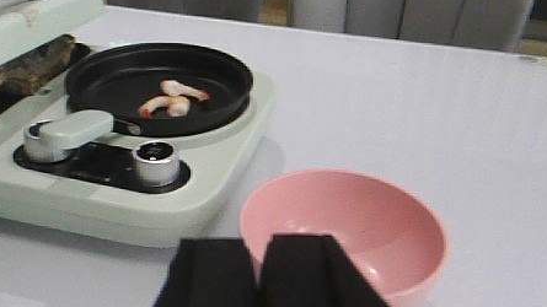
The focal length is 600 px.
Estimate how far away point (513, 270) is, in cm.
44.5
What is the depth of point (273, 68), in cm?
76.8
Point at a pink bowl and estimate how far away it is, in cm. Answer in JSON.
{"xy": [385, 229], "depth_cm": 42.6}
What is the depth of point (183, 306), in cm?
9.0
